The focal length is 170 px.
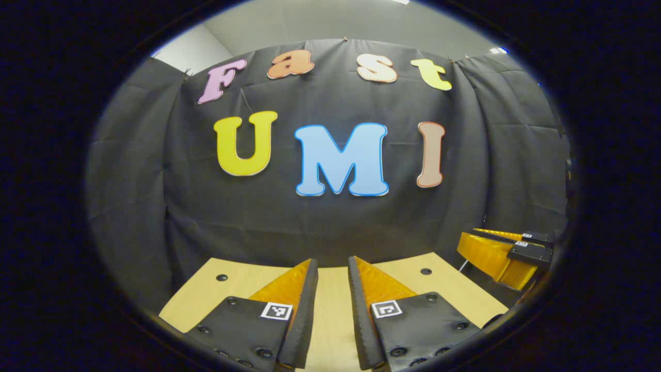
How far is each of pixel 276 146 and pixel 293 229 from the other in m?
0.420

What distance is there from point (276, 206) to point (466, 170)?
39.23 inches

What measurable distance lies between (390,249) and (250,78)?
4.150 feet

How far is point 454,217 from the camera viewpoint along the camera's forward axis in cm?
69.1

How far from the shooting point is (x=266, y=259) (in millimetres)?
701

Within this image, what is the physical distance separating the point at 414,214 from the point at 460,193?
1.045 ft

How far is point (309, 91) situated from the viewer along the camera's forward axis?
0.643 metres

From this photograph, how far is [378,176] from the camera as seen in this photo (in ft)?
2.134

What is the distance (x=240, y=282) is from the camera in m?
0.477

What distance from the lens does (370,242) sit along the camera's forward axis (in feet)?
2.319

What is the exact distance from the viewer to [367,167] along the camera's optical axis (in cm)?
64.7

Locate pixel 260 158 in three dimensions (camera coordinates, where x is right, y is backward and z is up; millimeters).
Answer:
(-311, -665, 146)

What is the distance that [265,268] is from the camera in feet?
1.996

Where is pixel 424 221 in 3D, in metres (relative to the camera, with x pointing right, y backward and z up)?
(0.464, -0.701, -0.190)

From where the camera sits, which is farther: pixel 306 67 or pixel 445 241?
pixel 445 241

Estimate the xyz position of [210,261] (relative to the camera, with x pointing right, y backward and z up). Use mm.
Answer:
(-592, -570, -411)

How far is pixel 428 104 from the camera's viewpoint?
0.634 metres

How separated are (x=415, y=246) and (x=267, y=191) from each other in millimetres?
785

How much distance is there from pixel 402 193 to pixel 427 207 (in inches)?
6.79
